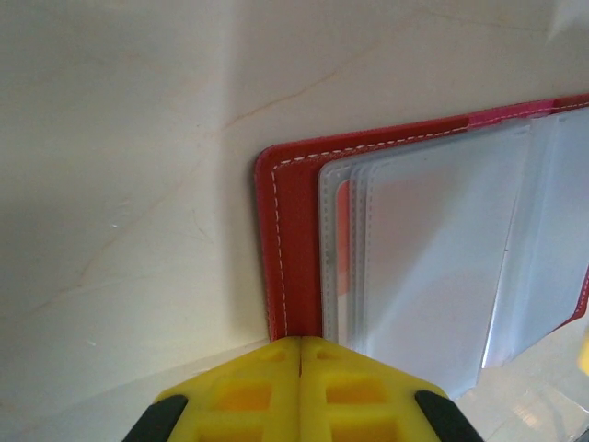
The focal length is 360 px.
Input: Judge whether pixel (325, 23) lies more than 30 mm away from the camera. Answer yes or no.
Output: Yes.
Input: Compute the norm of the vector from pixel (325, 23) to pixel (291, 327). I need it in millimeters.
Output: 67 mm.
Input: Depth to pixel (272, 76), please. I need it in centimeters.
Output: 6.9 cm.
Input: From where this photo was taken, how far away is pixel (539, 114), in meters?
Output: 0.114 m.
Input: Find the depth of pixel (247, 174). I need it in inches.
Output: 2.9 in.
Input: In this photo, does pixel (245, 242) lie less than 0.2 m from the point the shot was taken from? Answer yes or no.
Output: Yes.
